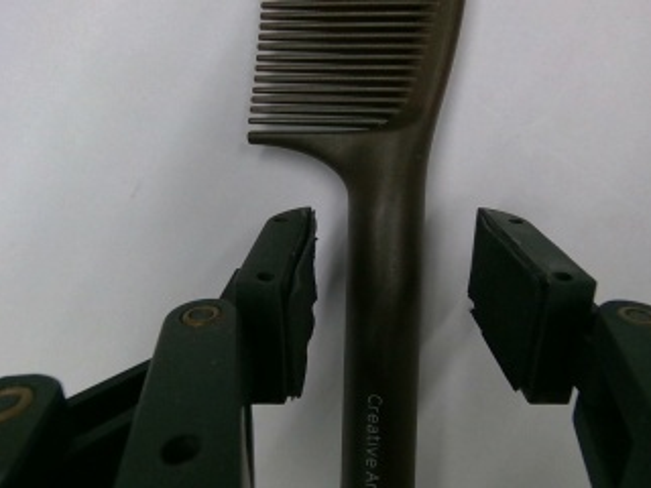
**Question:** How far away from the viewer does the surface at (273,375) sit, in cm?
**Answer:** 7.6 cm

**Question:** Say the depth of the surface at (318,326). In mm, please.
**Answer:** 123 mm

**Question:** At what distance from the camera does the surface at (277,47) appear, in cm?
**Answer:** 10.7 cm

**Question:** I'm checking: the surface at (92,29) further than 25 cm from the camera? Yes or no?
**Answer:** no

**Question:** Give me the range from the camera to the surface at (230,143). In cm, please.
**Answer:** 12.1 cm

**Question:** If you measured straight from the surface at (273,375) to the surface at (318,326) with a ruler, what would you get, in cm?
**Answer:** 4.7 cm

